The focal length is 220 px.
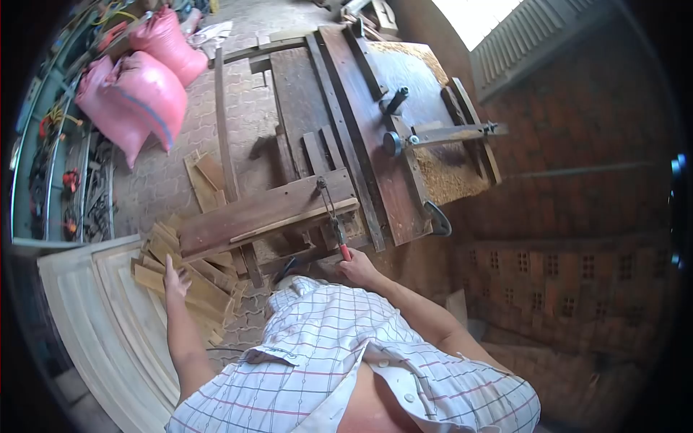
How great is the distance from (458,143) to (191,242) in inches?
40.05

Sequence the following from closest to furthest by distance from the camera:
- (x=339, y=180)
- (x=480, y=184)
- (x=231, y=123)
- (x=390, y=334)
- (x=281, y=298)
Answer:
1. (x=390, y=334)
2. (x=281, y=298)
3. (x=339, y=180)
4. (x=480, y=184)
5. (x=231, y=123)

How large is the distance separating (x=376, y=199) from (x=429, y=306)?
1.249 feet

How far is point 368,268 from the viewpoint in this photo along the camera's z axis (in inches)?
20.07

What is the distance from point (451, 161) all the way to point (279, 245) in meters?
1.036

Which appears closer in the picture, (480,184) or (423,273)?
(480,184)

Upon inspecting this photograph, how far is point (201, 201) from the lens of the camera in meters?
1.243

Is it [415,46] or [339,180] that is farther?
[415,46]

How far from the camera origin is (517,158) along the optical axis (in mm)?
1083

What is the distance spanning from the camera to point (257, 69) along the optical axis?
0.742m

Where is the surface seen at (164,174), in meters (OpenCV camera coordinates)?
(-1.366, -0.282, 1.225)

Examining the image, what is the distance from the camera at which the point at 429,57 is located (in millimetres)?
818

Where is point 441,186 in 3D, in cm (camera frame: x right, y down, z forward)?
(33.6, -9.1, 75.0)

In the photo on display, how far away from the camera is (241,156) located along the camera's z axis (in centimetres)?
133.4

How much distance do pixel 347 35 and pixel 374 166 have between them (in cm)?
61.1

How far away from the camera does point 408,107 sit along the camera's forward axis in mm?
762

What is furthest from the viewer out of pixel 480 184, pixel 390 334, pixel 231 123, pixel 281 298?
pixel 231 123

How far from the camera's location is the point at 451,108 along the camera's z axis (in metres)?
0.785

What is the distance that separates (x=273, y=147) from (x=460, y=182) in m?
1.123

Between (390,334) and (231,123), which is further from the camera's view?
(231,123)

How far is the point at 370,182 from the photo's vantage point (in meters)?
0.701

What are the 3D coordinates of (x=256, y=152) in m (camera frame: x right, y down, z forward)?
(-0.598, -0.394, 1.341)

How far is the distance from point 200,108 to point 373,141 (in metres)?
1.487
